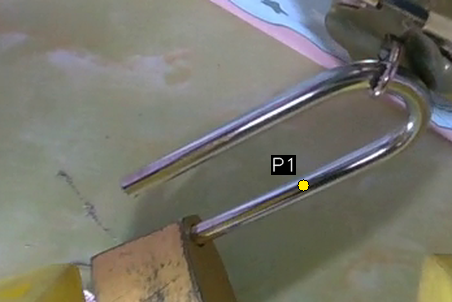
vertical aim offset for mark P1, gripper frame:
11 mm up
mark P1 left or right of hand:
Right
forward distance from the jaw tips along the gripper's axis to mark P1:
16 mm
